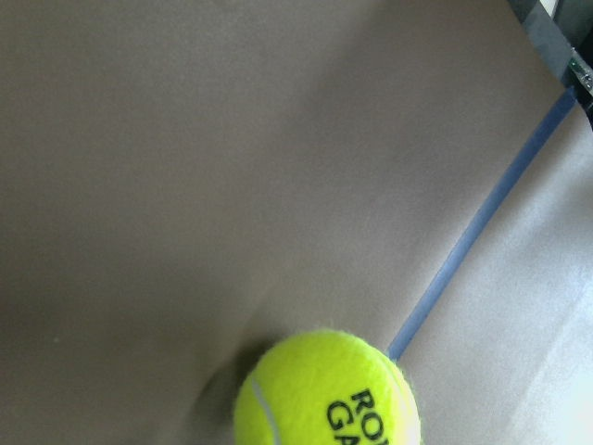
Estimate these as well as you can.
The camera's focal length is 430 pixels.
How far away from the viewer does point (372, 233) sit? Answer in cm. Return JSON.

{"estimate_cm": 20.1}

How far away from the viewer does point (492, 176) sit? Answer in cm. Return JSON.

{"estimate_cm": 23.3}

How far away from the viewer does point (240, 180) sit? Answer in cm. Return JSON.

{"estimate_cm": 16.9}

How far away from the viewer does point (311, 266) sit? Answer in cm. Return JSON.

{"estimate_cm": 18.9}

